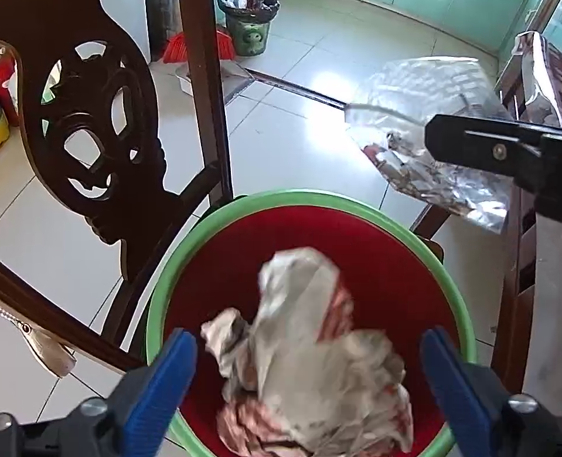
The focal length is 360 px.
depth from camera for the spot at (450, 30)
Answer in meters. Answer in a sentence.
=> The camera is separated from the spot at (450, 30) by 2.086 m.
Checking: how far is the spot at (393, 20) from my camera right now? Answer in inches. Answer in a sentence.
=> The depth of the spot at (393, 20) is 81.8 in.
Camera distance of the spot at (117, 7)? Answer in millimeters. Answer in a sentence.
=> Looking through the camera, the spot at (117, 7) is about 1103 mm away.
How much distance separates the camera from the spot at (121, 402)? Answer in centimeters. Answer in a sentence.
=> The camera sees the spot at (121, 402) at a depth of 7.9 cm.
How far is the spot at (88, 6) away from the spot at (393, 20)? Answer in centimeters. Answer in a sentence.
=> A straight line from the spot at (88, 6) to the spot at (393, 20) would be 239.3 cm long.
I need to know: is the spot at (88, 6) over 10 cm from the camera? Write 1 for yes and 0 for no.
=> 1
